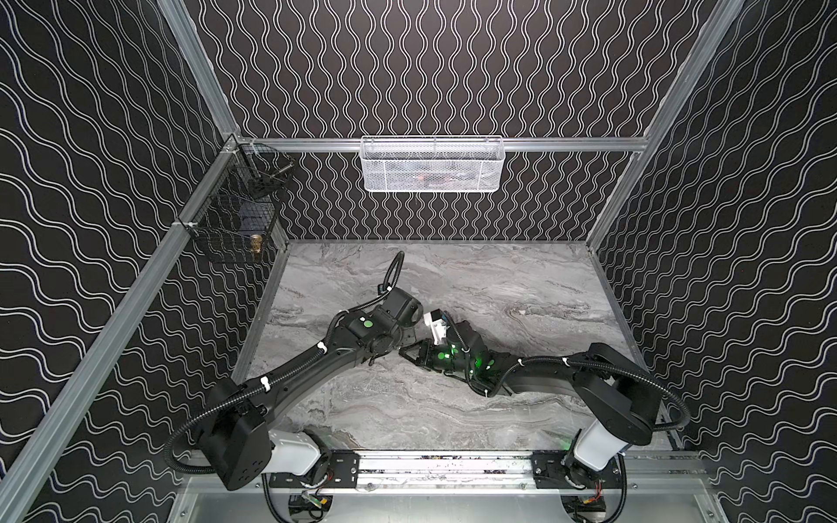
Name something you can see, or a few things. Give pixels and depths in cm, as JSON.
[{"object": "items in white basket", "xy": [429, 181], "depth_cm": 90.8}, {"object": "aluminium base rail", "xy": [447, 469], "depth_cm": 76.9}]
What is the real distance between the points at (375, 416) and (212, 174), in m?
0.747
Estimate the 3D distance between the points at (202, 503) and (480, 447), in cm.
64.9
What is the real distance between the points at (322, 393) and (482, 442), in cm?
43.4
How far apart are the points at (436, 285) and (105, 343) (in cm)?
80.7
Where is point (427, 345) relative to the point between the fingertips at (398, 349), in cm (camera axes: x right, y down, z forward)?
7.0, -2.7, -8.3
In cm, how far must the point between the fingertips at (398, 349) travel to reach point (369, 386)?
16.0
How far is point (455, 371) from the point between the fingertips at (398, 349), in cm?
16.4
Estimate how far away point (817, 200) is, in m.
0.534
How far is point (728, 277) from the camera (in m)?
0.691
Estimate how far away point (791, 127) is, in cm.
57.0
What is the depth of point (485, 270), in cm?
114.6
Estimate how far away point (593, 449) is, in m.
0.596
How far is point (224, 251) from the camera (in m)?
0.904
